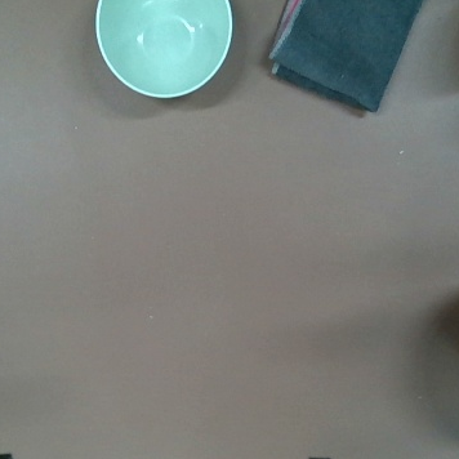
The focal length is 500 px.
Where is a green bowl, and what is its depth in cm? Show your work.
Location: (164, 27)
Edge pixels: (97, 37), (230, 37)
Size in the image = 230 − 97 = 133 px
True size ≈ 11.9 cm
Depth = focal length × true size ÷ size in the image = 500 × 11.9 ÷ 133 = 44.7 cm
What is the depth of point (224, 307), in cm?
55.0
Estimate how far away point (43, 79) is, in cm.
49.7
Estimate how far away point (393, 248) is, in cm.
53.4
